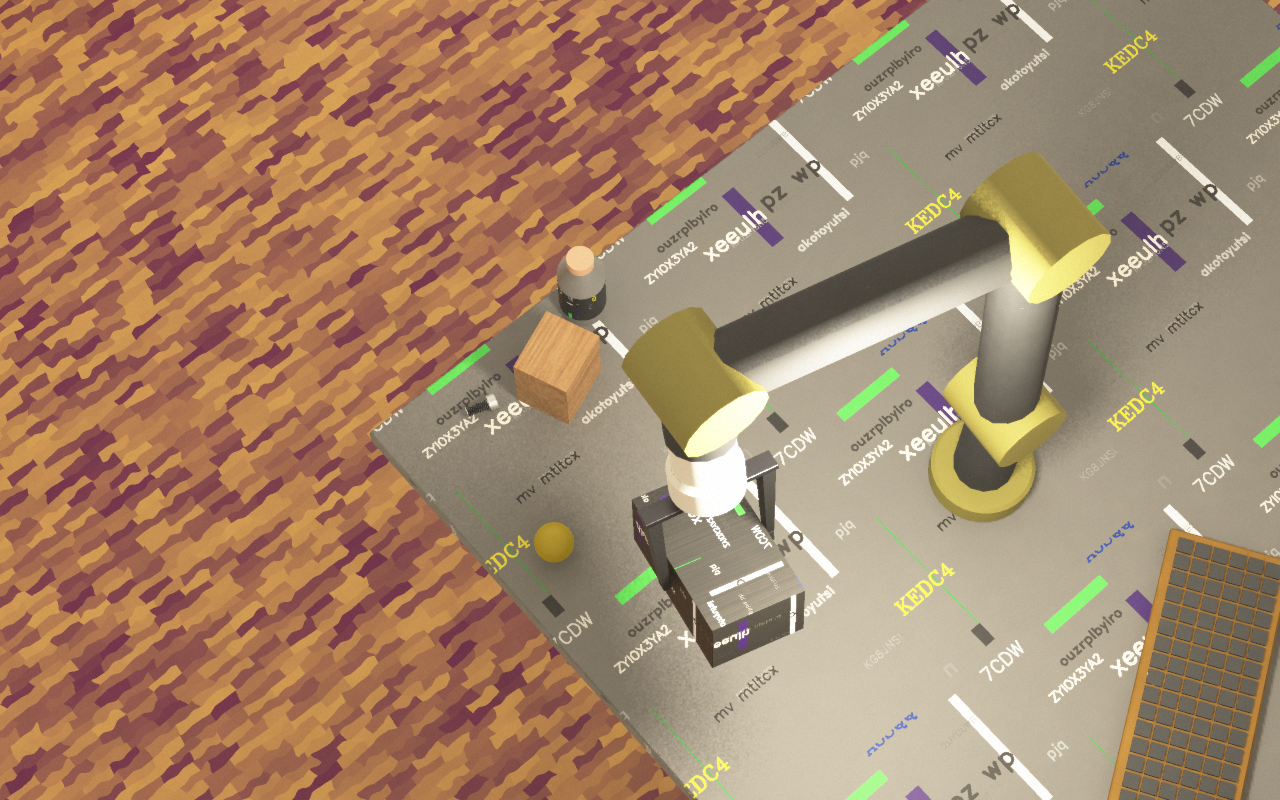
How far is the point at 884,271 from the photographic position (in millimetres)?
1881

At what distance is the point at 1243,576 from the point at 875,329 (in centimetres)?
74.7

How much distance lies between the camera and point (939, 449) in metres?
2.469

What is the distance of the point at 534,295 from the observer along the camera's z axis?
11.895 feet

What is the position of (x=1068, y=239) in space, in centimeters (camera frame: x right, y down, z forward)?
(34.6, -13.0, 185.1)

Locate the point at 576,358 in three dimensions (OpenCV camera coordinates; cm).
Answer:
(-6.8, -4.4, 245.2)

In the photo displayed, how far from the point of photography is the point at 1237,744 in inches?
92.83

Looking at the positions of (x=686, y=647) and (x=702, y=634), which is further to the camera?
(x=686, y=647)

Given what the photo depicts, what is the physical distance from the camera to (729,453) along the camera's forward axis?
1967 mm

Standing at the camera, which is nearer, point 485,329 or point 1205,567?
point 1205,567

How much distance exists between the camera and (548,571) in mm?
2453

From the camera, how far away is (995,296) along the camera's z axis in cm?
199.8

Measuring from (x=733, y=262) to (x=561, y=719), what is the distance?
1005 mm

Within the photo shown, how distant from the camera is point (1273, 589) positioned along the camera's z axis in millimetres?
2423

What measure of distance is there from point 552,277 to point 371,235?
0.300 metres

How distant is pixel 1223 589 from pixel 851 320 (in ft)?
2.469

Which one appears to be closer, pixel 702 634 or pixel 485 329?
pixel 702 634
